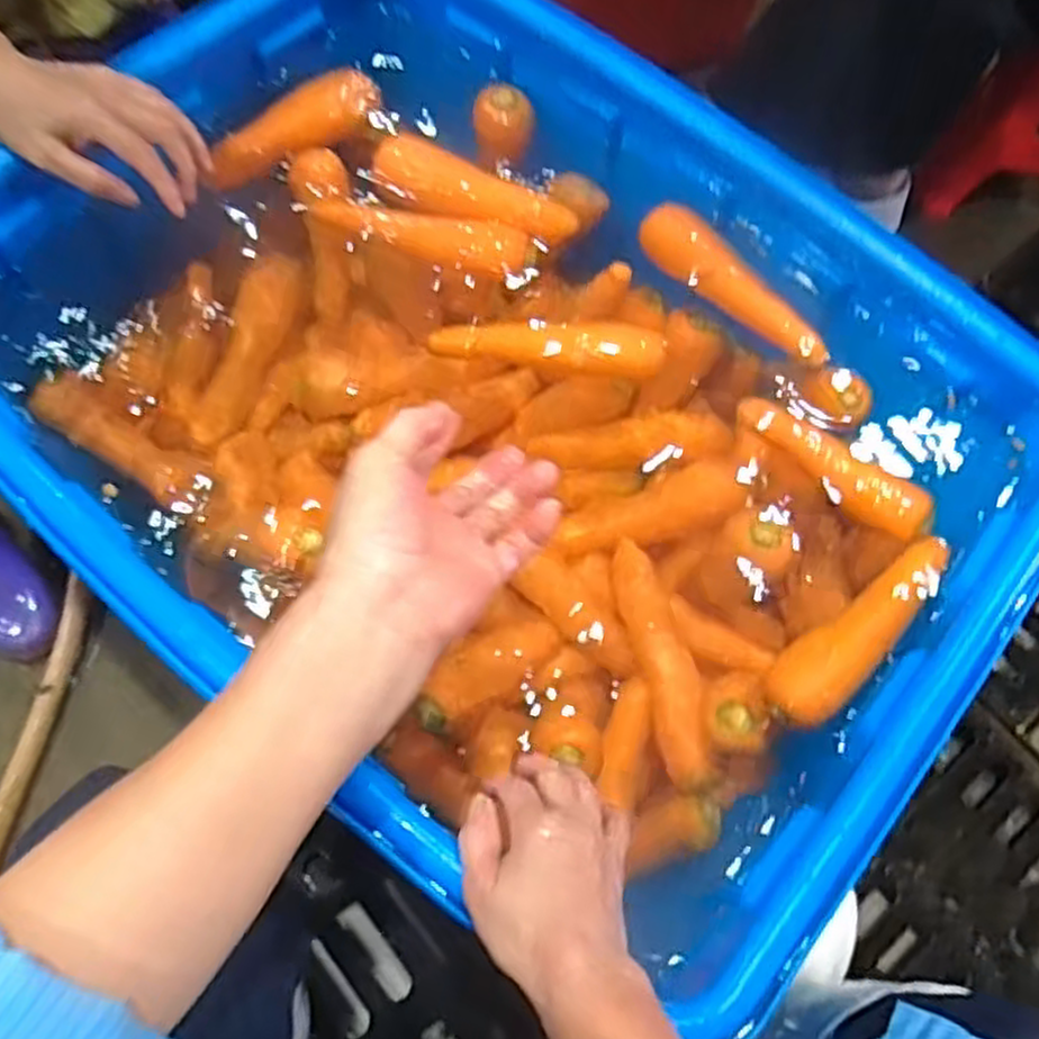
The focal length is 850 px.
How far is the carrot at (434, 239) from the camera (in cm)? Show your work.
Edges: (308, 214), (534, 252)
Actual size ≈ 18.0 cm
Apparent size = √((534 - 308)² + (252 - 214)²) = 229 px
Distance = focal length × actual size / apparent size = 850 × 18.0 / 229 = 66.8 cm
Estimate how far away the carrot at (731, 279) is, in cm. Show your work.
Edges: (647, 212), (821, 366)
Actual size ≈ 18.3 cm
Apparent size = √((821 - 647)² + (366 - 212)²) = 232 px
Distance = focal length × actual size / apparent size = 850 × 18.3 / 232 = 67.0 cm
